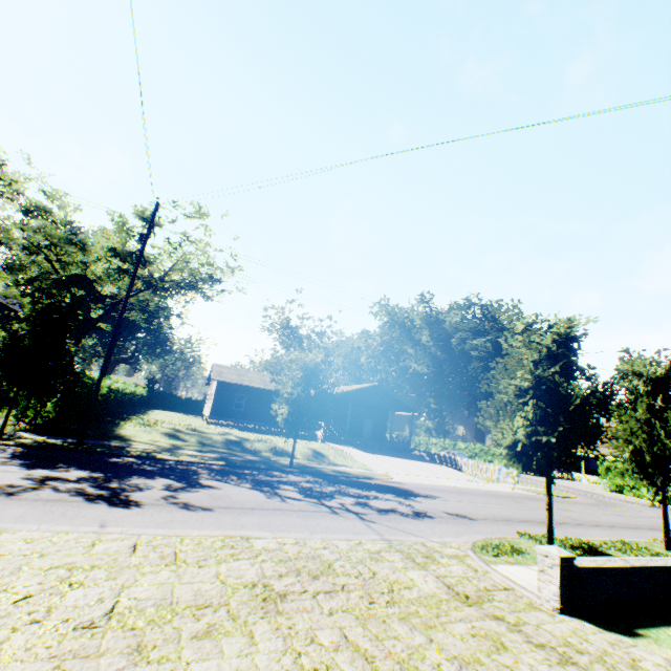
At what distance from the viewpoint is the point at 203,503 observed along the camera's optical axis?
8984mm

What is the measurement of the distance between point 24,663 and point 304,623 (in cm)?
286

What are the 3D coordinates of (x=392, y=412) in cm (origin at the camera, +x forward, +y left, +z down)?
(3531, -601, 811)

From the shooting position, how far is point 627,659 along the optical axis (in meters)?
4.36

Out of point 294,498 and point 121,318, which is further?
point 121,318

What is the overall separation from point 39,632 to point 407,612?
4.56 meters

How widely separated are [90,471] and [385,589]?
9.93 m

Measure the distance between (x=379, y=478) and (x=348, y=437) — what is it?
14.5 m

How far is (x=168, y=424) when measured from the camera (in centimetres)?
2492

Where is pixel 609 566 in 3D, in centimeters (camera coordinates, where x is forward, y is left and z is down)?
(634, -518, 437)

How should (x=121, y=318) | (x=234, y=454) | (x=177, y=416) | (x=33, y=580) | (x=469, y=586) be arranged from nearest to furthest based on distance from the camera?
(x=33, y=580) → (x=469, y=586) → (x=121, y=318) → (x=234, y=454) → (x=177, y=416)

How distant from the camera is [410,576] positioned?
6.27 metres

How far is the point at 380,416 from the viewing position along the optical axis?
40250 mm

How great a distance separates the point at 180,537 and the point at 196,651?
3.41 metres

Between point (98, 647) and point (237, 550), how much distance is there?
2944mm

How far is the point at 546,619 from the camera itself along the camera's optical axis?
212 inches

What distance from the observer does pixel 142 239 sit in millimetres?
16594

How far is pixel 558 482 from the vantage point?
1459 inches

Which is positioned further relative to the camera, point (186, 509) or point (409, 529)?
point (409, 529)

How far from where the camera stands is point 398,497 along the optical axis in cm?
1424

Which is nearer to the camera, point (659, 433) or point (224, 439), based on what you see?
point (659, 433)

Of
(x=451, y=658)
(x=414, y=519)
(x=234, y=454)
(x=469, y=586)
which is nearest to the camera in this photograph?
(x=451, y=658)

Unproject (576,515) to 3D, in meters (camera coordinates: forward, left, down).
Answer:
(16.78, -12.04, 8.99)
